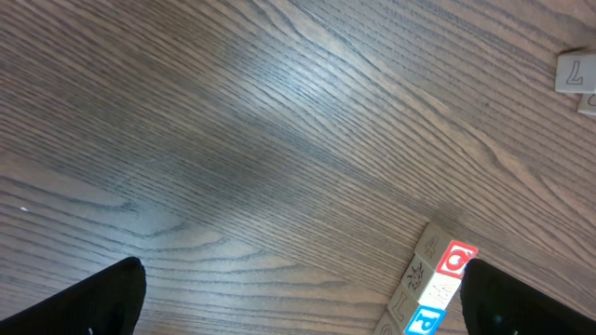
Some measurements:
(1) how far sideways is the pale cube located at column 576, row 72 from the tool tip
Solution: 21 cm right
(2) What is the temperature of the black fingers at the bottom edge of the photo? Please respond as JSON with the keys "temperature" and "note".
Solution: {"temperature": null, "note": "The temperature of the black fingers cannot be determined from the photo."}
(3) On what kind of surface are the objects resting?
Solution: The objects are resting on a brown surface with a wood grain pattern.
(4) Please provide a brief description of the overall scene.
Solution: The photo looks down on a brown surface with visible wood grain, most of which is empty. A row of small blocks with red, white and blue faces lies towards the lower right, and pale grey blocks with dark markings are at the right edge. Two black gripper fingers extend into view from the bottom corners.
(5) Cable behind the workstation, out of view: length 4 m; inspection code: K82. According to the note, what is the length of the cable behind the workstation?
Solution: The cable behind the workstation is 4 m long.
